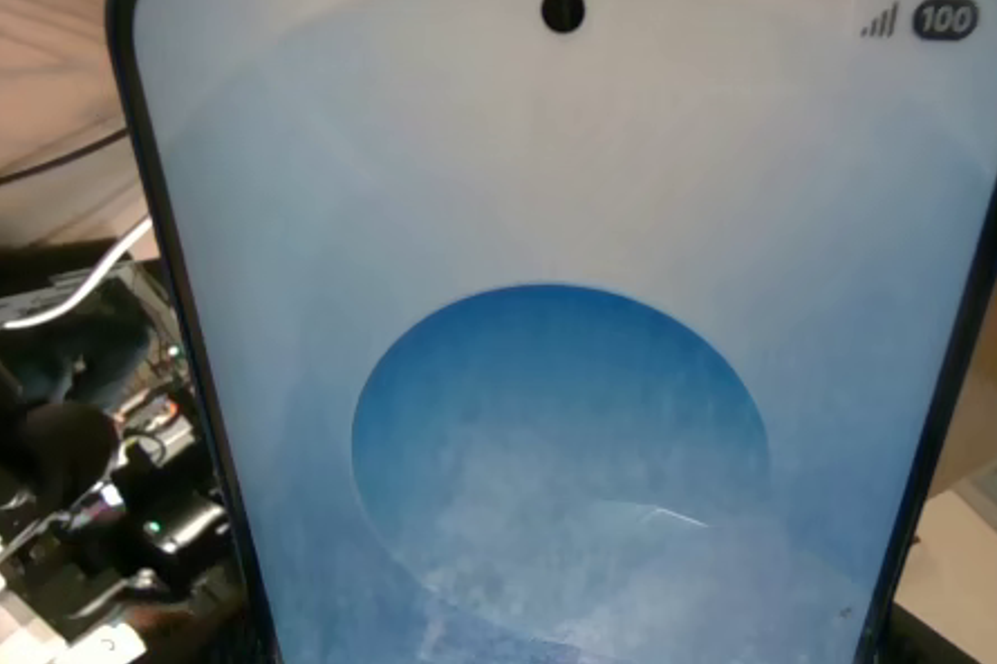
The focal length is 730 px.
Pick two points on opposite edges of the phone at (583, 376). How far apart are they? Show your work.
True span: about 7.5 cm
Edges: (196, 376), (960, 376)
Span in the image = 960 - 196 = 764 px
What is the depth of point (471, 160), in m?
0.063
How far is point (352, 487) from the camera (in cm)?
7.9
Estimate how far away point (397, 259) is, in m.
0.067
